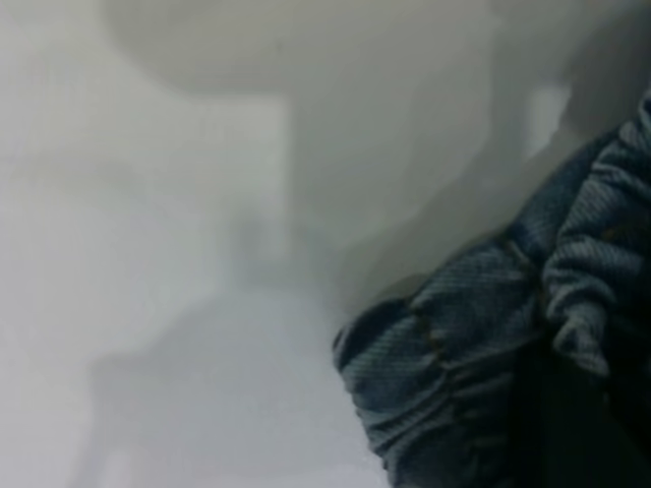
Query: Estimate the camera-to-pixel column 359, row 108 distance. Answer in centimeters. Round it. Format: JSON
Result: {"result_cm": 12}
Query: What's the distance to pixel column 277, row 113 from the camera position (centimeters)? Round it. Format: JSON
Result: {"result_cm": 13}
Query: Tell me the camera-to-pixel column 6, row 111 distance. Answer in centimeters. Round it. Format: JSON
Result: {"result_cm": 12}
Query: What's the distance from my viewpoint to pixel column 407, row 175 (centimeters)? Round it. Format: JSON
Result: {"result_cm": 13}
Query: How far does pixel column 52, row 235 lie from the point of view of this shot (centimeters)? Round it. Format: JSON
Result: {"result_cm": 13}
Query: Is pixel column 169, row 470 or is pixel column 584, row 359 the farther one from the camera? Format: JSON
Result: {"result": "pixel column 169, row 470"}
